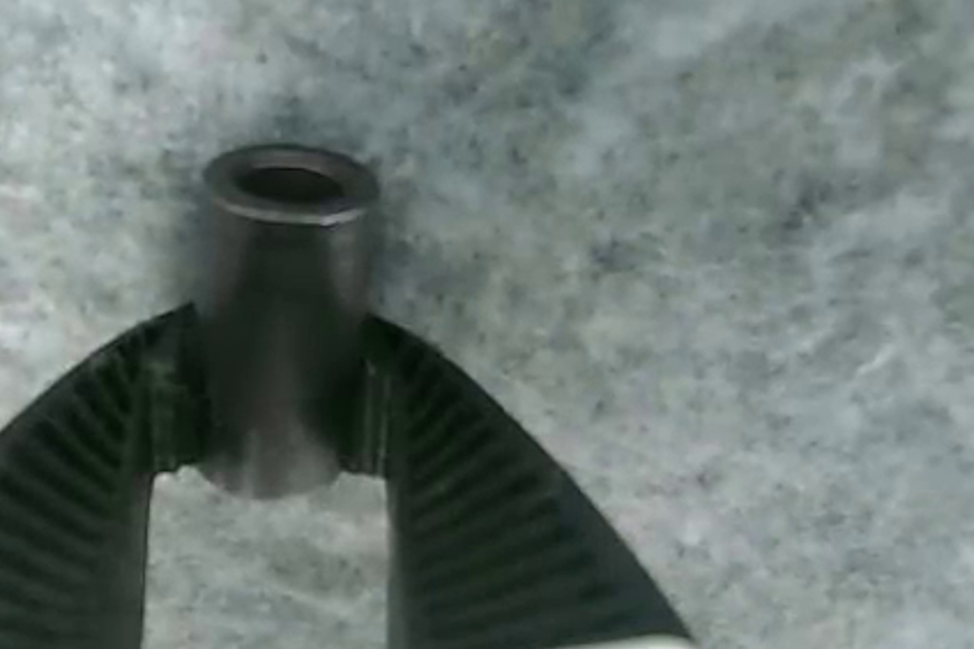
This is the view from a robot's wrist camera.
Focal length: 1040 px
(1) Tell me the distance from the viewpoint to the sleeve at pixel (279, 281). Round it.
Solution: roughly 4 in
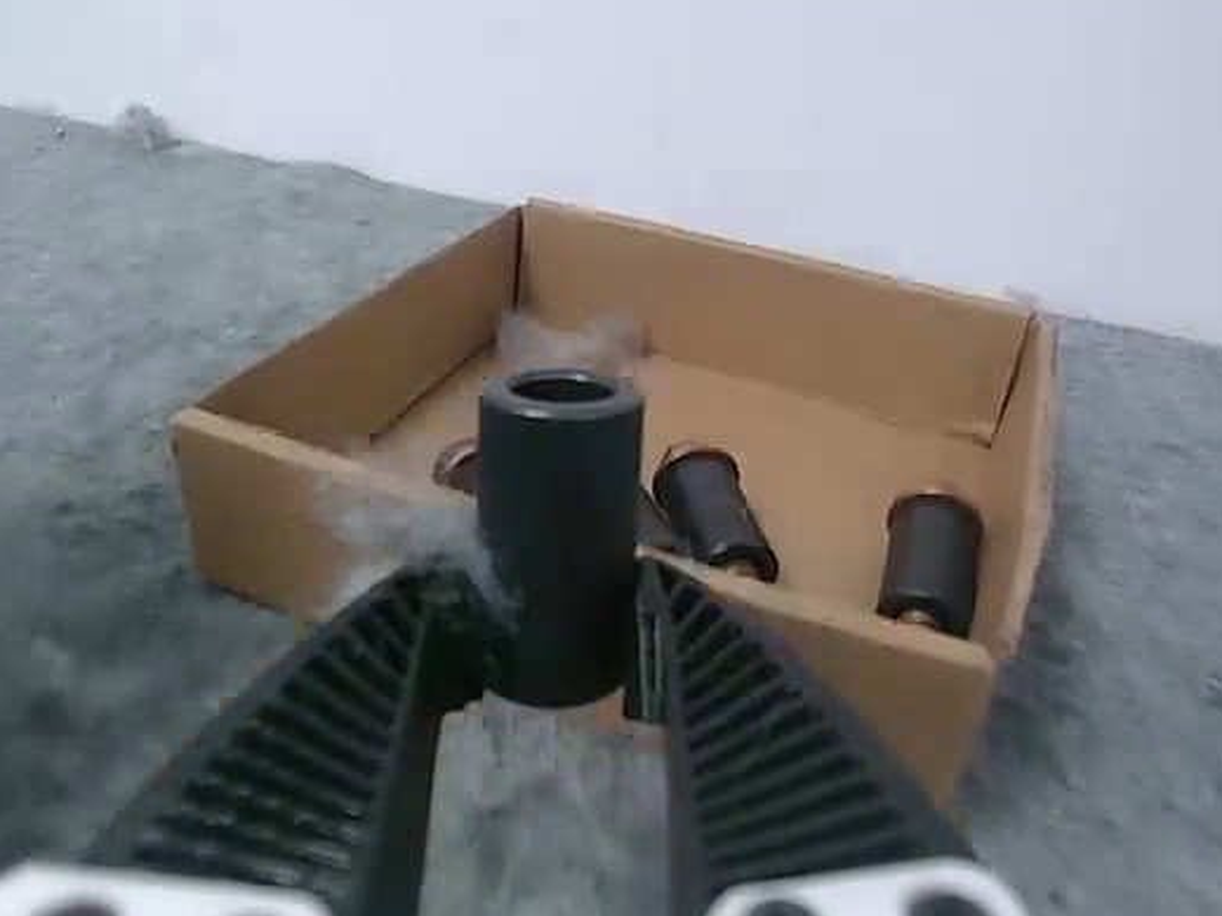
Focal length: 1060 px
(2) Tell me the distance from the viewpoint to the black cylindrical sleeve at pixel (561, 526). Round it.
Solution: roughly 4 in
